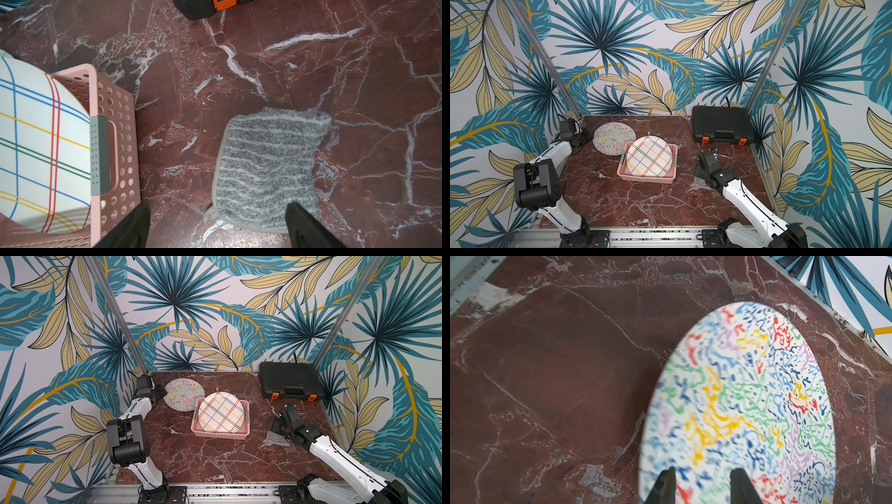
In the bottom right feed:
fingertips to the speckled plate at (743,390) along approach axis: 114mm.
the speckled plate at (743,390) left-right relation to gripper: Right.
